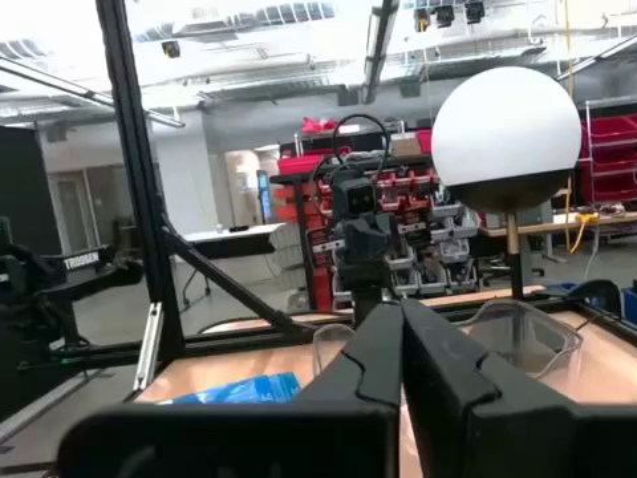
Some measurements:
The range from the camera to point column 287, row 166 is 245.6 cm.
The distance between the lens and point column 575, row 296 is 69.5 cm.
Measured from the camera, the farther of point column 40, row 369 and point column 145, row 400 is point column 40, row 369.
The distance of point column 40, row 369 from point column 575, row 296 is about 94.5 cm.
Between point column 507, row 219 and point column 4, row 150, the one lying at greater depth is point column 4, row 150.
In camera coordinates, point column 278, row 324 has a depth of 76.9 cm.
The vector from point column 287, row 166 to point column 4, row 150 has a length of 142.0 cm.
